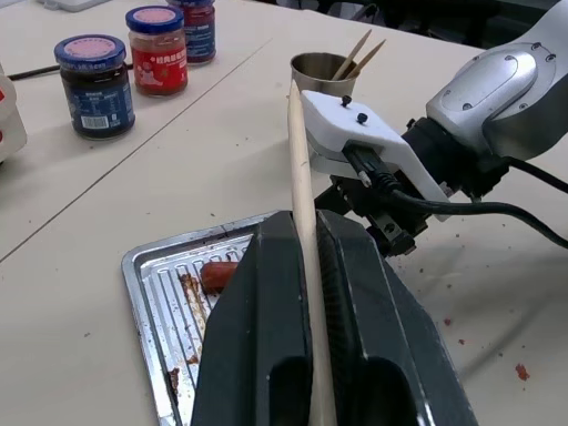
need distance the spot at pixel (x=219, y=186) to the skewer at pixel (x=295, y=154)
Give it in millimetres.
260 millimetres.
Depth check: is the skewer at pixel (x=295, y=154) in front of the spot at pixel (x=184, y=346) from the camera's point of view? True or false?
True.
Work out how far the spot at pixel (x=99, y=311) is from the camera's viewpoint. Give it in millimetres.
267 millimetres.
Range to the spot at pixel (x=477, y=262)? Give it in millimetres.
335 millimetres.
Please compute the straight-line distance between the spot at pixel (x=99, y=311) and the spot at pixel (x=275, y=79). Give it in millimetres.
371 millimetres.
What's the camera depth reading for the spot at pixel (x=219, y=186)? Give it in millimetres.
370 millimetres.
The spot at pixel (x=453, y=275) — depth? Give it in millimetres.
322 millimetres.
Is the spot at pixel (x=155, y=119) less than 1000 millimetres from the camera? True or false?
True.
